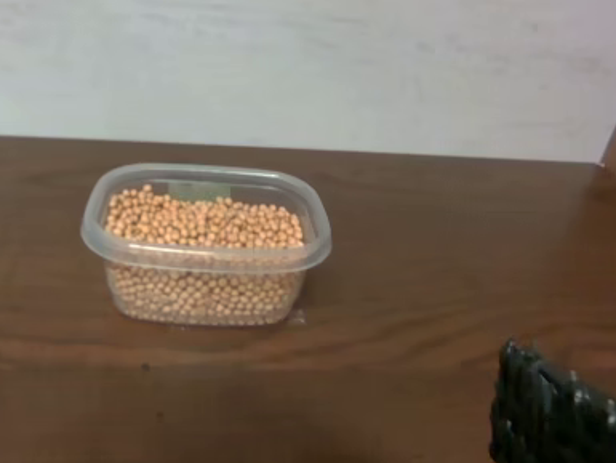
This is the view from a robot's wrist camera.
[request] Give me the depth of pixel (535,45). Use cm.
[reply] It's about 66.0 centimetres away.
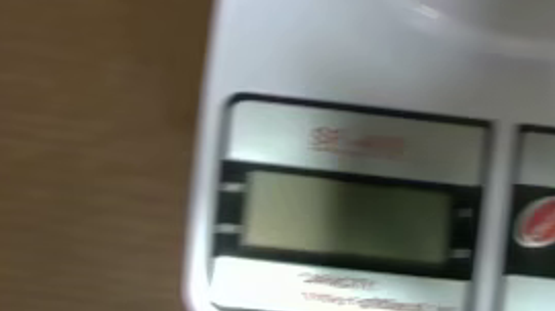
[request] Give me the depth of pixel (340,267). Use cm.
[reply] It's about 16.8 centimetres away.
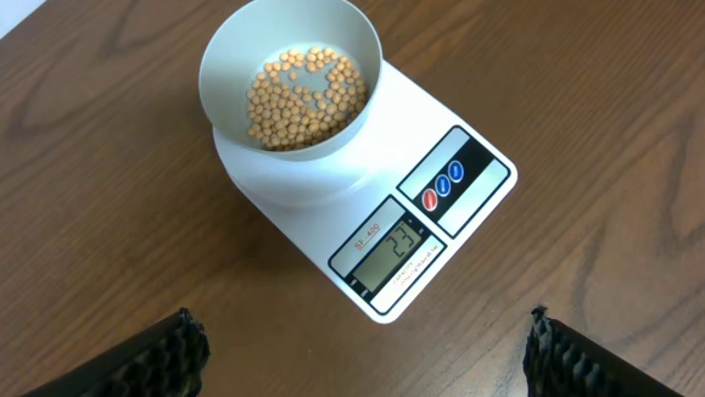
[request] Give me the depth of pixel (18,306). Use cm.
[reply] It's about 32.7 centimetres away.
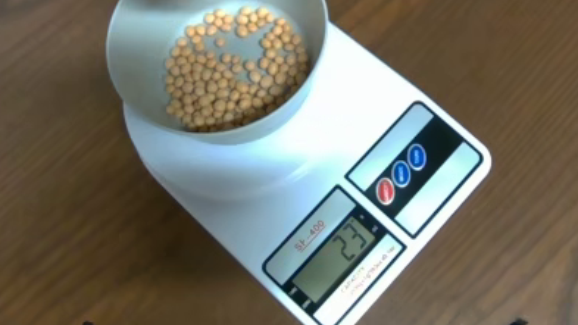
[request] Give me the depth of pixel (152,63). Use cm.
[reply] It's about 28.9 centimetres away.
